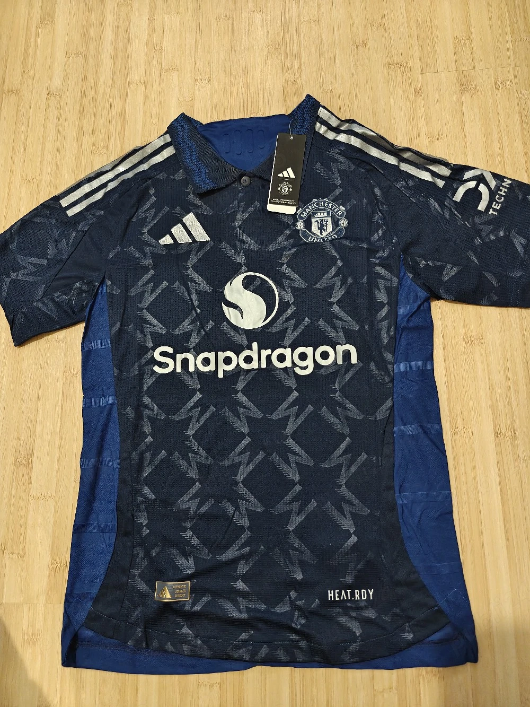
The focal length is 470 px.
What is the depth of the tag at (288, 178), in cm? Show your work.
Endpoints: (291, 134), (281, 213)
True span ≈ 11.1 cm
Span in pixels = √((291 - 281)² + (213 - 134)²) = 80 px
Distance = focal length × true span / span in pixels = 470 × 11.1 / 80 = 65.2 cm
